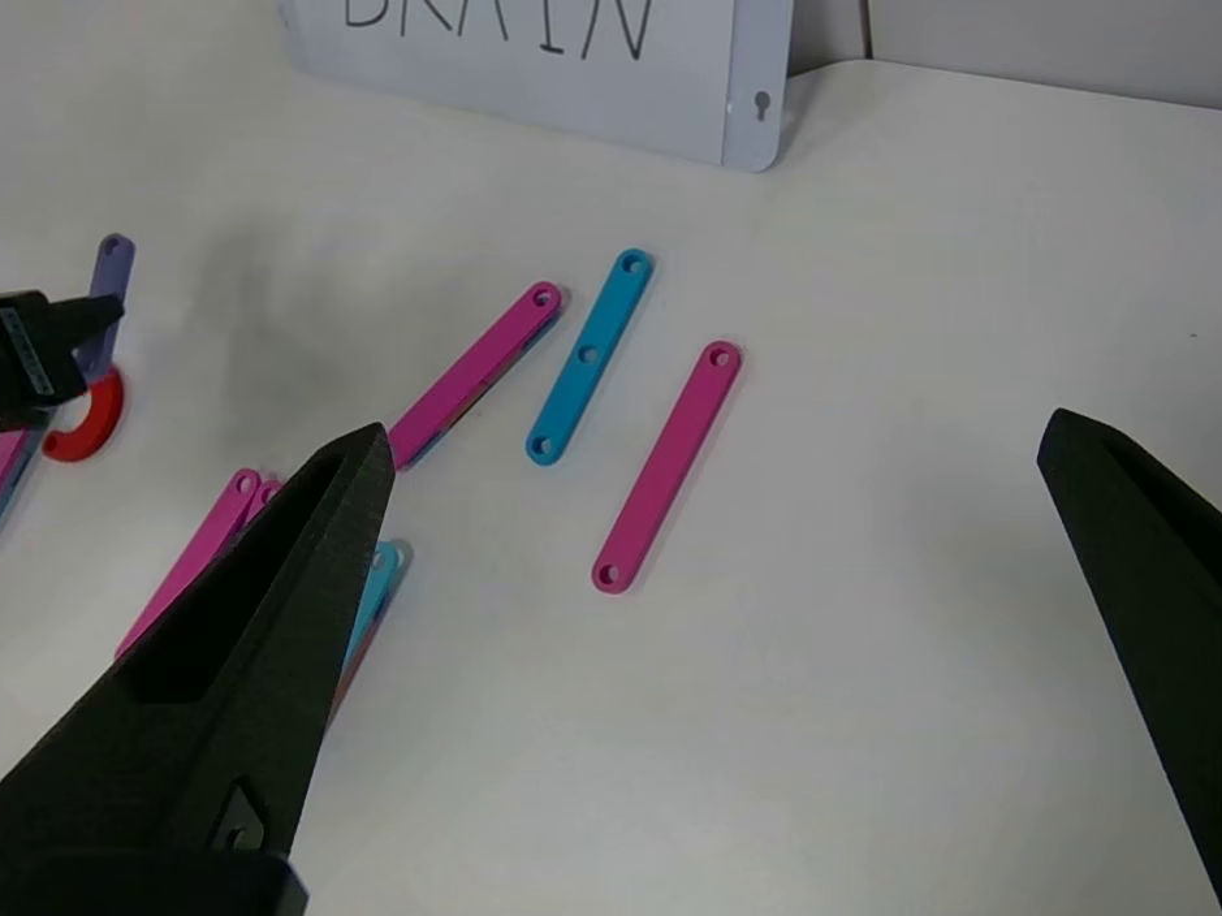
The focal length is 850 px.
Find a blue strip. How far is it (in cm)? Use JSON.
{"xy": [630, 271], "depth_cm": 43.5}
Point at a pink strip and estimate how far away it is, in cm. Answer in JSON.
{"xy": [712, 379], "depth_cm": 39.7}
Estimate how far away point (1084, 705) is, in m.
0.321
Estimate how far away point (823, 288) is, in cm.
39.9
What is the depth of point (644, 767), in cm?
36.5
